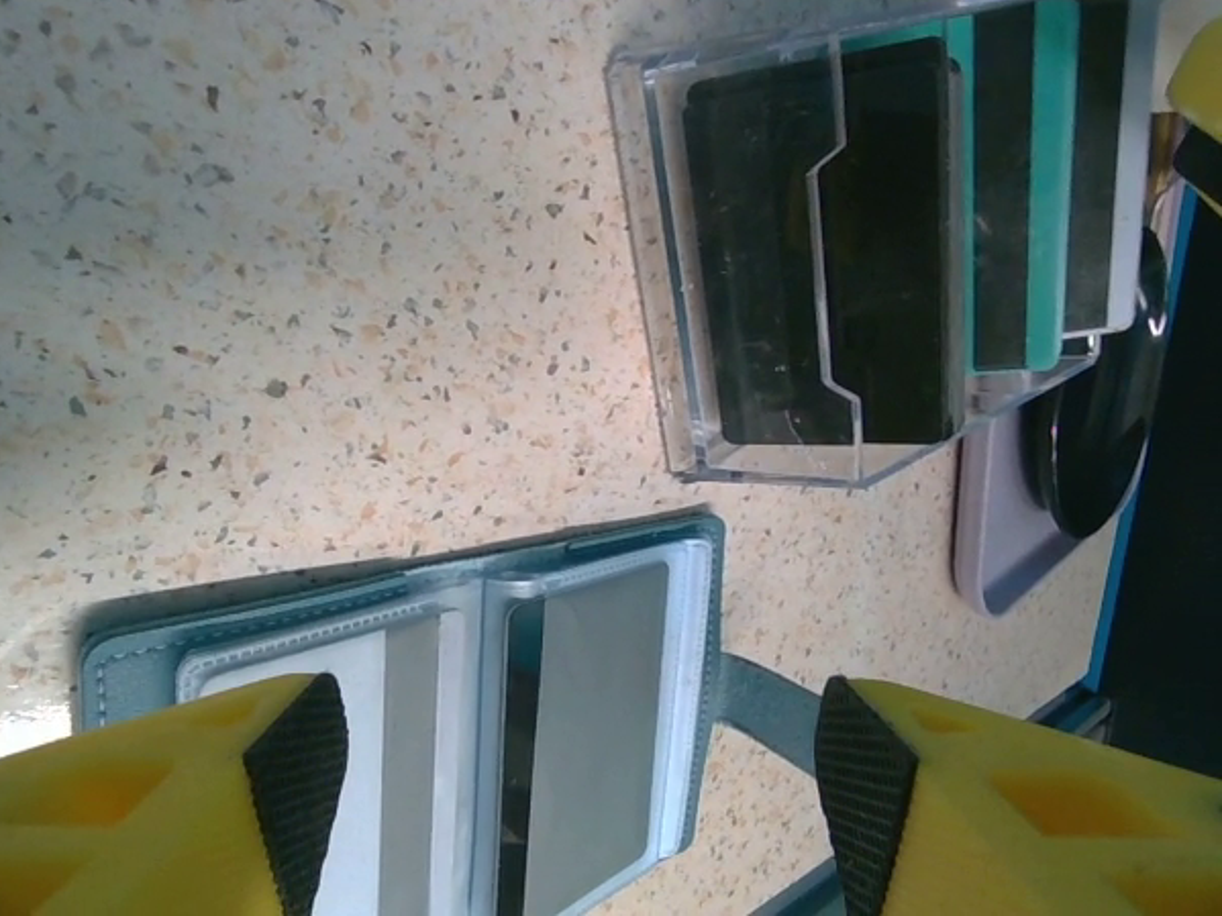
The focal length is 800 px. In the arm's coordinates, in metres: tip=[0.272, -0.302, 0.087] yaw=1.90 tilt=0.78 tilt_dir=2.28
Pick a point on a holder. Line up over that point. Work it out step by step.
Holder: pixel (409, 633)
Going straight down, the gripper lands at: (305, 545)
Offset right in the image ≈ 0.015 m
Offset up in the image ≈ -0.020 m
Image right, in the arm's axes = (cos(yaw), sin(yaw)) = (cos(1.90), sin(1.90)) = (-0.323, 0.946)
Image up, in the arm's axes = (-sin(yaw), cos(yaw)) = (-0.946, -0.323)
Move = offset right × image right + offset up × image up = 0.015 × (-0.323, 0.946) + (-0.020) × (-0.946, -0.323) = (0.014, 0.021) m
New position = tip + move = (0.272, -0.302) + (0.014, 0.021) = (0.286, -0.281) m
Length of the move = √(0.014² + 0.021²) = 0.025 m
Already lined up (within 0.02 m)? 0.025 ≥ 0.02, so no
